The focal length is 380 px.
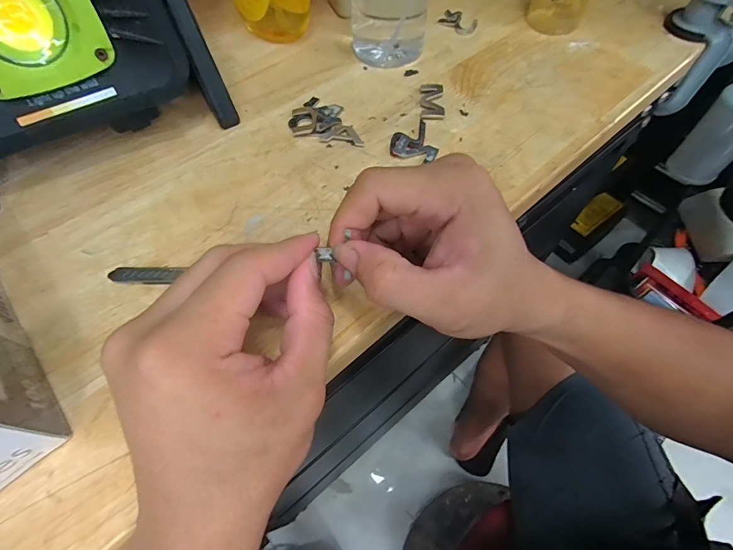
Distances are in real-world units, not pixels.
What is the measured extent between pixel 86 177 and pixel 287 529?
2.859 feet

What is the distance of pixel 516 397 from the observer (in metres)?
0.599

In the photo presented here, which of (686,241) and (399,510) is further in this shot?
(399,510)

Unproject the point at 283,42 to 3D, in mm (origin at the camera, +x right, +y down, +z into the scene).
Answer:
(-82, -229, 374)

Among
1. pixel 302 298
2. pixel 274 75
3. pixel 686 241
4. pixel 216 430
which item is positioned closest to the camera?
pixel 216 430

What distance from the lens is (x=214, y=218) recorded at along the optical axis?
269 mm

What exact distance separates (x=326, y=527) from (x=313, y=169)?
2.911ft

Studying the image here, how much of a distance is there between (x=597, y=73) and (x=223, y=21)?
37.3 centimetres

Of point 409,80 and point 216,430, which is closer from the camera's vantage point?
point 216,430

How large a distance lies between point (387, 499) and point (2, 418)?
3.009ft

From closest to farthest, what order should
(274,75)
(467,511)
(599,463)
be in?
(274,75)
(599,463)
(467,511)

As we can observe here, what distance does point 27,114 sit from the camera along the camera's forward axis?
248 millimetres

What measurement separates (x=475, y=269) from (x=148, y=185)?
0.251 m

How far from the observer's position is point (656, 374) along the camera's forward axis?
0.797 ft

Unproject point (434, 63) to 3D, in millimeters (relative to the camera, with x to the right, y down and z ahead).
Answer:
(63, -196, 353)

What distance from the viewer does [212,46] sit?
379mm

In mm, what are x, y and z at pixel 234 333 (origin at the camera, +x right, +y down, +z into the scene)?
(-47, 21, 136)

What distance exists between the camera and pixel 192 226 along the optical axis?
26.7 cm

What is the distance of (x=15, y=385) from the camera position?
0.186 m

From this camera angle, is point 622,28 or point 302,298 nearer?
point 302,298

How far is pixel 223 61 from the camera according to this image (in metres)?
0.360

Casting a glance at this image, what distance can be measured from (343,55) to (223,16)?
155 mm

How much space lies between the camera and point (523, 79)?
0.336 metres
